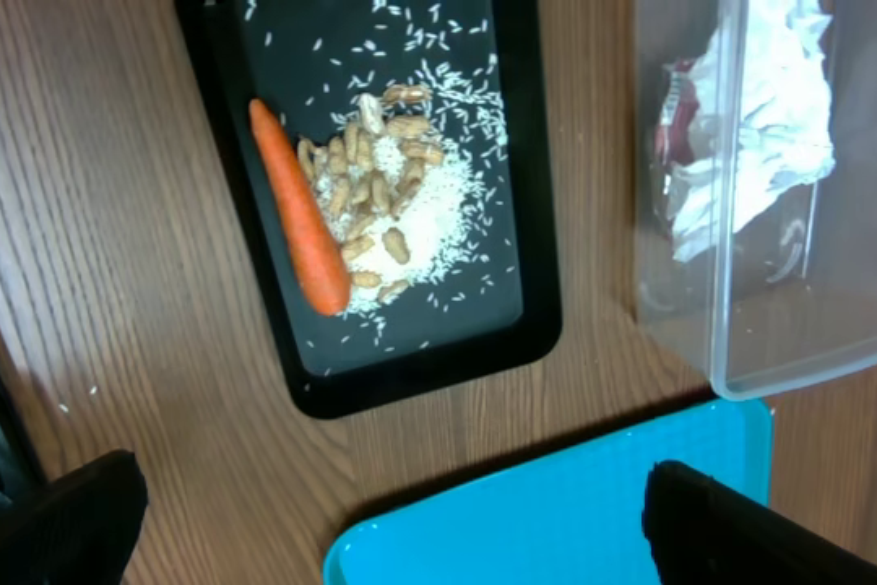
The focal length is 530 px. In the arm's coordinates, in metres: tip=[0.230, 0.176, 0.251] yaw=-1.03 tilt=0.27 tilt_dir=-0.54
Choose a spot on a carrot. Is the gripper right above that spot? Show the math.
Carrot: at (320, 268)
Where the gripper would land: (300, 225)
Offset right in the image: about 0.010 m
Offset up in the image: about -0.027 m
Image right, in the arm's axes = (cos(yaw), sin(yaw)) = (cos(-1.03), sin(-1.03)) = (0.515, -0.857)
Image up, in the arm's axes = (-sin(yaw), cos(yaw)) = (0.857, 0.515)
Move = offset right * image right + offset up * image up = 0.010 * (0.515, -0.857) + (-0.027) * (0.857, 0.515) = (-0.018, -0.022) m
Target = tip + move = (0.230, 0.176) + (-0.018, -0.022) = (0.212, 0.154) m
Distance to move = sqrt((-0.018)^2 + (-0.022)^2) = 0.028 m
Lined up (within 0.02 m)? 0.028 >= 0.02, so no
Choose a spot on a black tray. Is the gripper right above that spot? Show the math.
Black tray: at (439, 348)
Where the gripper would land: (300, 225)
Offset right in the image: about 0.097 m
Offset up in the image: about -0.099 m
Image right, in the arm's axes = (cos(yaw), sin(yaw)) = (cos(-1.03), sin(-1.03)) = (0.515, -0.857)
Image up, in the arm's axes = (-sin(yaw), cos(yaw)) = (0.857, 0.515)
Move = offset right * image right + offset up * image up = 0.097 * (0.515, -0.857) + (-0.099) * (0.857, 0.515) = (-0.035, -0.134) m
Target = tip + move = (0.230, 0.176) + (-0.035, -0.134) = (0.195, 0.042) m
Distance to move = sqrt((-0.035)^2 + (-0.134)^2) = 0.138 m
Lined up (within 0.02 m)? 0.138 >= 0.02, so no
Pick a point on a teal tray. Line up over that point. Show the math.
Teal tray: at (536, 525)
Where the gripper would land: (300, 225)
Offset right in the image: about 0.193 m
Offset up in the image: about -0.280 m
Image right, in the arm's axes = (cos(yaw), sin(yaw)) = (cos(-1.03), sin(-1.03)) = (0.515, -0.857)
Image up, in the arm's axes = (-sin(yaw), cos(yaw)) = (0.857, 0.515)
Move = offset right * image right + offset up * image up = 0.193 * (0.515, -0.857) + (-0.280) * (0.857, 0.515) = (-0.141, -0.310) m
Target = tip + move = (0.230, 0.176) + (-0.141, -0.310) = (0.089, -0.134) m
Distance to move = sqrt((-0.141)^2 + (-0.310)^2) = 0.341 m
Lined up before the move (within 0.02 m)? 0.341 >= 0.02, so no
